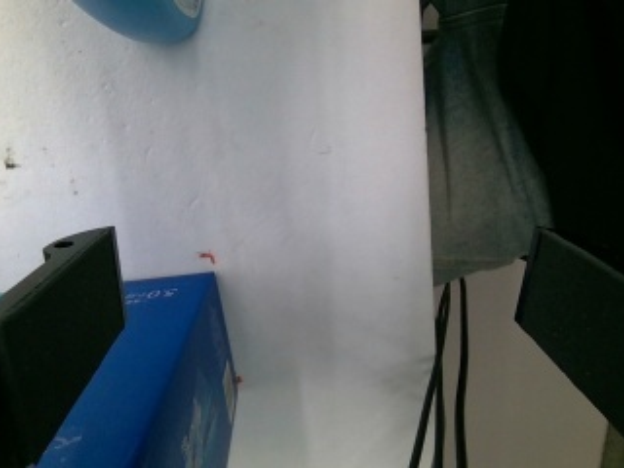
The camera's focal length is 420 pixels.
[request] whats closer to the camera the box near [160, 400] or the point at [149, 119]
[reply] the box near [160, 400]
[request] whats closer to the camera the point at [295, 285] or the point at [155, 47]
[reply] the point at [155, 47]
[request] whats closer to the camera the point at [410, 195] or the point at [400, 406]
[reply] the point at [410, 195]
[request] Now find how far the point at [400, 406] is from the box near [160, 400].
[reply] around 21.0cm
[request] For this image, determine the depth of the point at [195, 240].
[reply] around 27.0cm
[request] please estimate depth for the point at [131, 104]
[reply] around 24.4cm
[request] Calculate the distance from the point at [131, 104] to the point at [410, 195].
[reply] around 17.9cm
